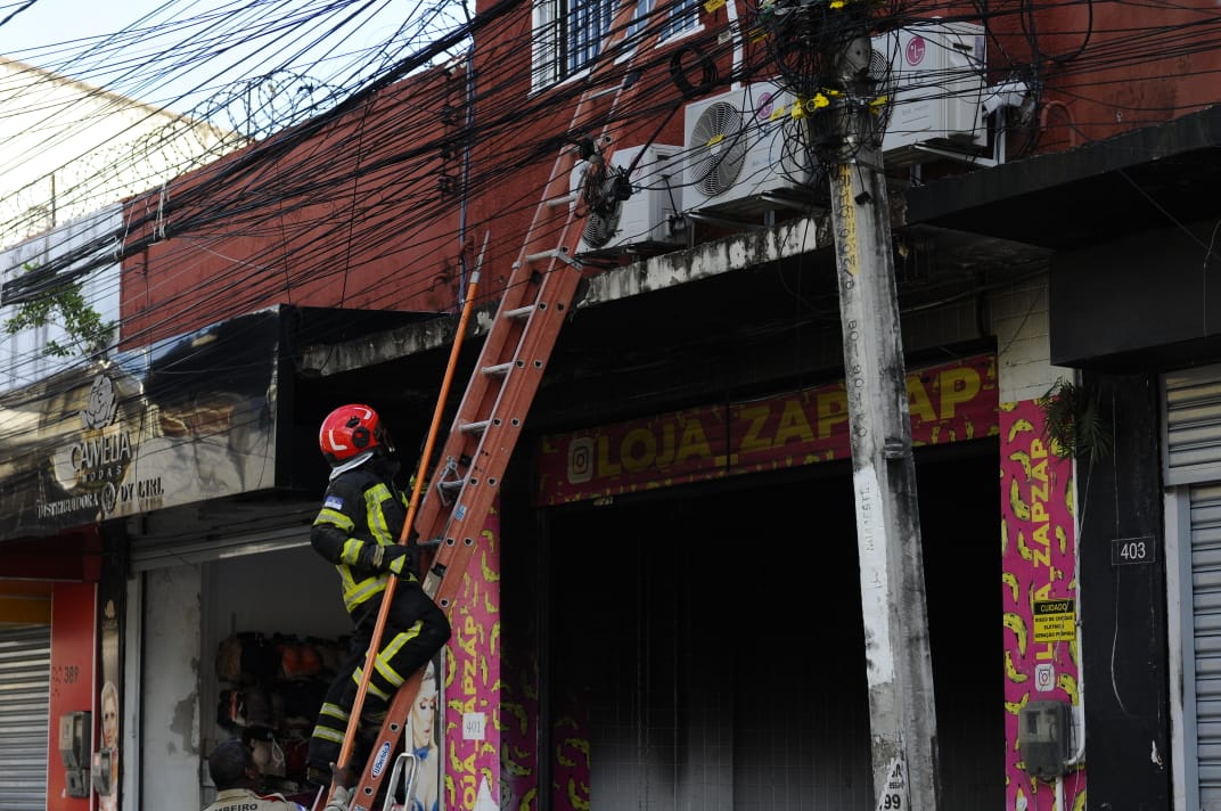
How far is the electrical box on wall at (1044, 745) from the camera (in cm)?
843.0
